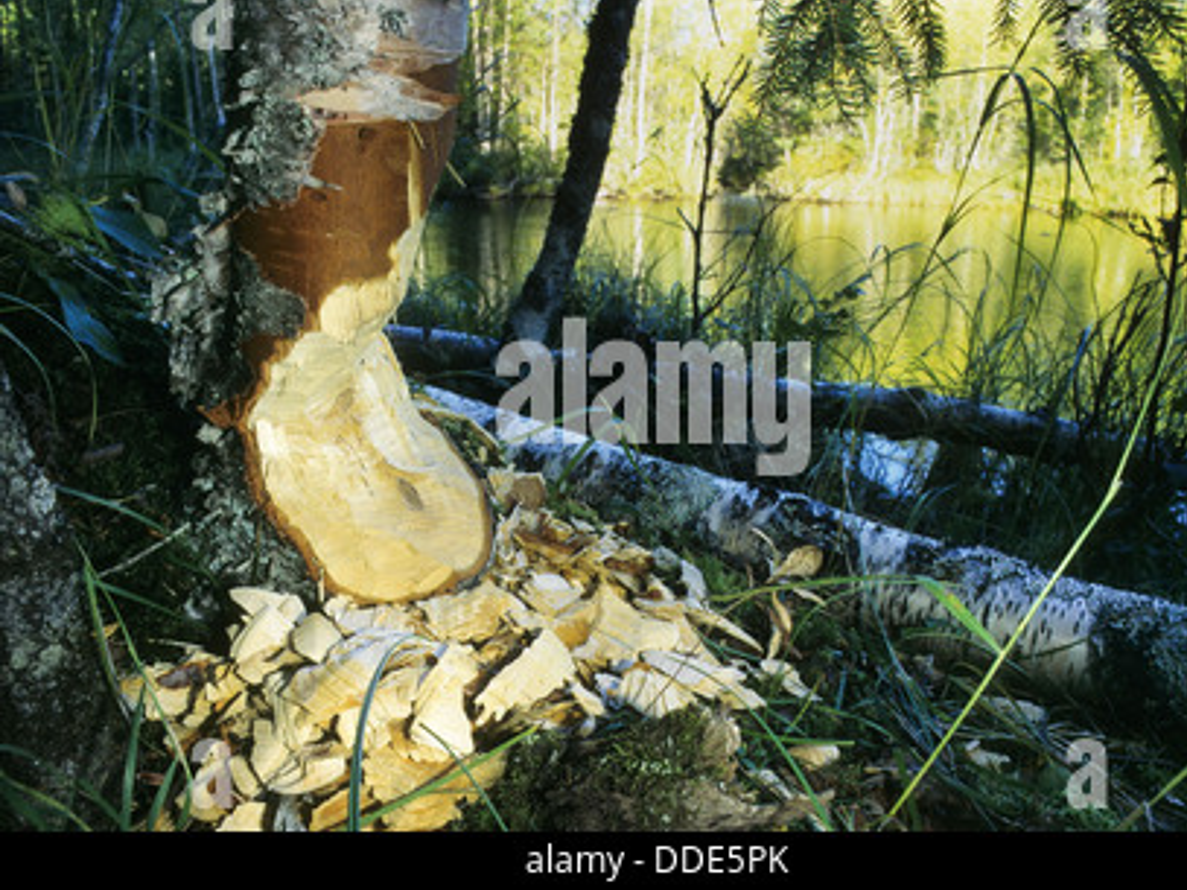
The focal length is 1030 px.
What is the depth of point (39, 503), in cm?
93.3
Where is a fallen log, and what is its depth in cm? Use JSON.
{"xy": [937, 421], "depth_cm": 194.9}
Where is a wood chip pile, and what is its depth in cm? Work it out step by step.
Location: (436, 681)
Edges: (179, 745), (721, 617)
Size in pixels = sqrt((721 - 179)^2 + (745 - 617)^2) = 557 px
Actual size ≈ 58.5 cm
Distance = focal length * actual size / size in pixels = 1030 * 58.5 / 557 = 108.2 cm
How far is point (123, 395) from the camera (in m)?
1.319
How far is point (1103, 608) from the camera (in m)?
1.333
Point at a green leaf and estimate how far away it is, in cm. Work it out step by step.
Location: (86, 322)
Edges: (48, 275), (118, 363)
Size in pixels = sqrt((118 - 48)^2 + (363 - 275)^2) = 112 px
Actual size ≈ 14.2 cm
Distance = focal length * actual size / size in pixels = 1030 * 14.2 / 112 = 130.6 cm
